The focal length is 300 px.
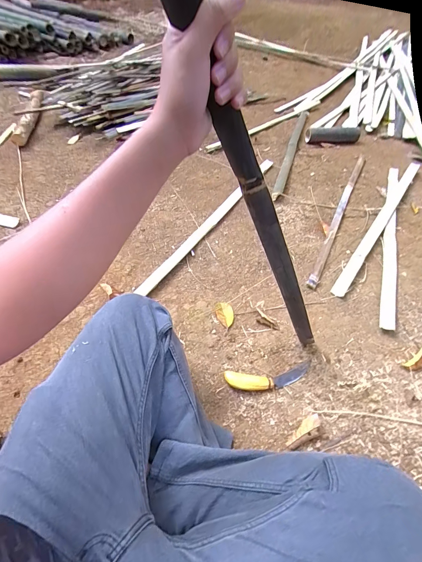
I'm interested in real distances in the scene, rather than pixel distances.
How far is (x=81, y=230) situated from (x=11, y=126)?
4.940ft

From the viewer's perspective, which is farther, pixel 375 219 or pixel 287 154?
pixel 287 154

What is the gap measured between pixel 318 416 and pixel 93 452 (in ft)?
1.48

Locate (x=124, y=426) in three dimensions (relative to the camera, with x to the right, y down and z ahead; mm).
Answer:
(-129, 215, 440)

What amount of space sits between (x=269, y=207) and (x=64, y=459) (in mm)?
435

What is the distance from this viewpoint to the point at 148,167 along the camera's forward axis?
301 mm

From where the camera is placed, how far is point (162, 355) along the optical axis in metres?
0.53

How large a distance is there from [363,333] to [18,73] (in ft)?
7.25

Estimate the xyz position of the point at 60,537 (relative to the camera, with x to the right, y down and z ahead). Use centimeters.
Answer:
(-17.1, 29.2, 33.9)

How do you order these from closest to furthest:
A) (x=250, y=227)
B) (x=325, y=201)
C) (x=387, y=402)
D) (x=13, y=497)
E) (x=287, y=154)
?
(x=13, y=497) < (x=387, y=402) < (x=250, y=227) < (x=325, y=201) < (x=287, y=154)

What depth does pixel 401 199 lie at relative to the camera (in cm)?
117.4

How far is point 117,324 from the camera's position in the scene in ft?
1.72

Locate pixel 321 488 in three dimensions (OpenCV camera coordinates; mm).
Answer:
(137, 259, 372)

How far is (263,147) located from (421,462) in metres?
1.32

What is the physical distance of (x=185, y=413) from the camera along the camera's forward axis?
53.6 centimetres

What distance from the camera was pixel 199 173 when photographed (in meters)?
1.27

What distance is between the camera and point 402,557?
1.058 ft

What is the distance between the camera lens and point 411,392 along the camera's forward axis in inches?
26.71

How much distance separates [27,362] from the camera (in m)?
0.73

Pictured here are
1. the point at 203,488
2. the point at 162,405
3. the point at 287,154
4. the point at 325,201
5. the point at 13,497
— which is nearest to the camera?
the point at 13,497

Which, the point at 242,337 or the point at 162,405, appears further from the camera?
the point at 242,337

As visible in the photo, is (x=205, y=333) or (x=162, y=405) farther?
(x=205, y=333)

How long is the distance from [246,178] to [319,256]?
639mm
